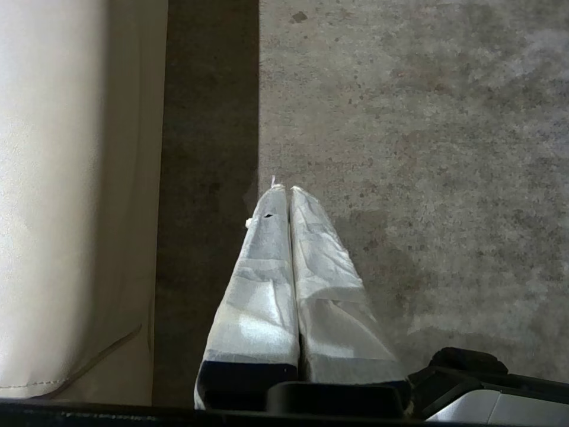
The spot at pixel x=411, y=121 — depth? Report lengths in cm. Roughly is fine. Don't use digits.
sixty-seven centimetres
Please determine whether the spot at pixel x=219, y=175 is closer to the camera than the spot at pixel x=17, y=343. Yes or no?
no
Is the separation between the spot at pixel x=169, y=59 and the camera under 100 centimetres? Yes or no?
yes
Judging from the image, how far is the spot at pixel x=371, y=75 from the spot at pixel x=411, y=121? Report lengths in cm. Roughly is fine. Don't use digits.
ten centimetres
